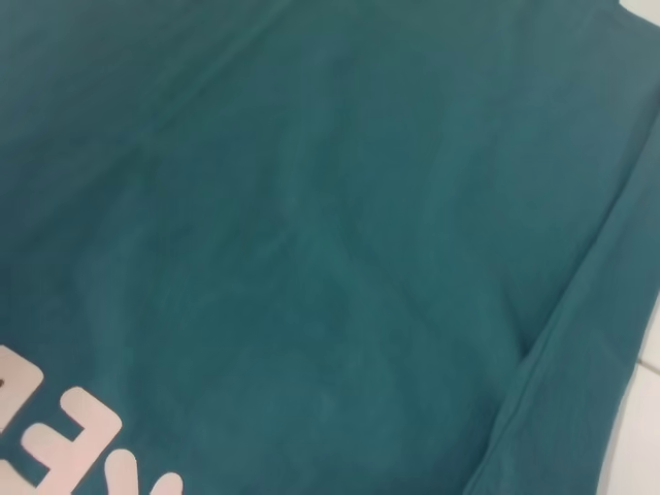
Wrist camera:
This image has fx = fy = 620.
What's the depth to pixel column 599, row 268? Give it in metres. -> 0.357 m.
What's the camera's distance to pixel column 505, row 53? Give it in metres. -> 0.451 m.
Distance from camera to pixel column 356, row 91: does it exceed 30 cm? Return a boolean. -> True
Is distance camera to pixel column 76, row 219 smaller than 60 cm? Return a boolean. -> True
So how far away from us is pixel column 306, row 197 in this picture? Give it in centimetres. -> 35.4 cm.
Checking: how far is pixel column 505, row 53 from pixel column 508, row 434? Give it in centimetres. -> 27.8 cm.
